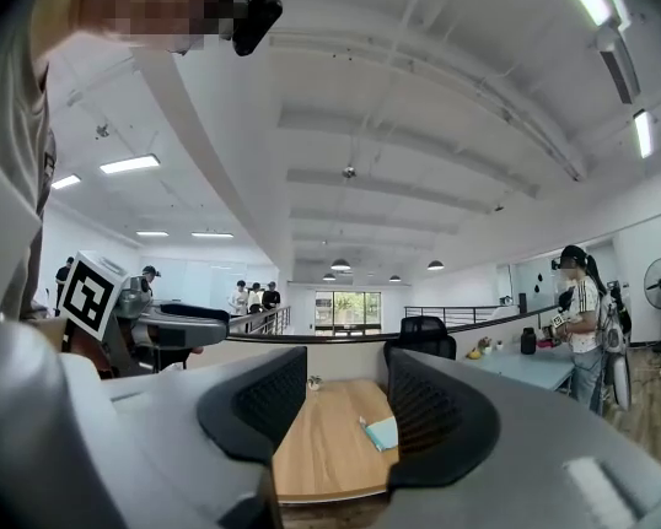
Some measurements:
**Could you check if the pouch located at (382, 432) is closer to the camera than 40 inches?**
Yes.

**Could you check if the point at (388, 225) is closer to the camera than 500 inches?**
Yes.

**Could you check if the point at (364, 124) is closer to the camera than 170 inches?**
Yes.

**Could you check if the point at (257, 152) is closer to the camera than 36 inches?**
No.

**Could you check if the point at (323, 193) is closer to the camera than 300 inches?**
Yes.

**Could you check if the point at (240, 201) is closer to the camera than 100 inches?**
Yes.

